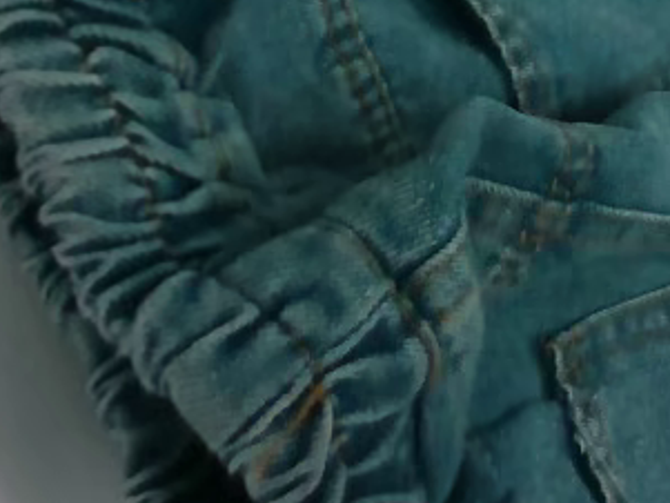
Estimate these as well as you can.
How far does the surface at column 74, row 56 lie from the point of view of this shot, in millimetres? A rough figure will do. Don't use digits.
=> Two hundred six millimetres.
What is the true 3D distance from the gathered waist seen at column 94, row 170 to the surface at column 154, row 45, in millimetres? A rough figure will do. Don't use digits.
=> Twenty-seven millimetres.
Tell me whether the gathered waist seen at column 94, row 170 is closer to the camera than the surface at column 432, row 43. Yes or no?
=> Yes.
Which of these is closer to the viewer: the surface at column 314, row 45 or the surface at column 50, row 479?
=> The surface at column 50, row 479.
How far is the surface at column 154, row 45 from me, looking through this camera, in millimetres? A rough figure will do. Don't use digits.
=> Two hundred seventeen millimetres.
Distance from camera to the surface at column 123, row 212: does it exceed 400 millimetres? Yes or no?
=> No.
